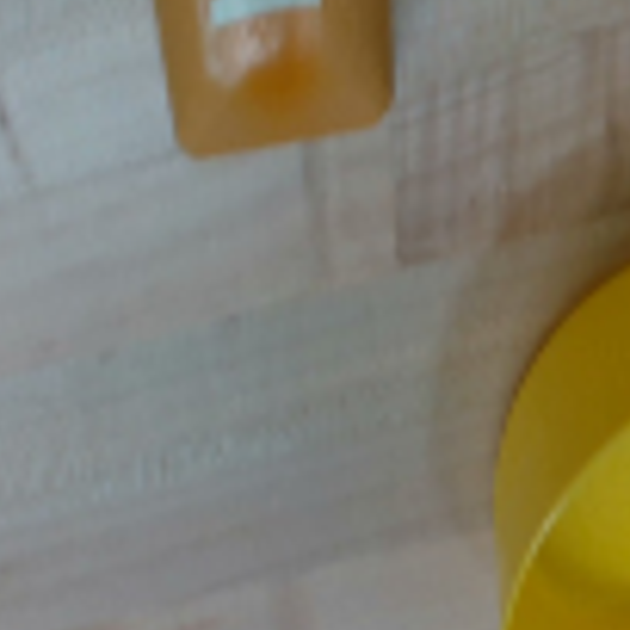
Question: Does this frame include the round yellow bowl? (Y/N)
Answer: Y

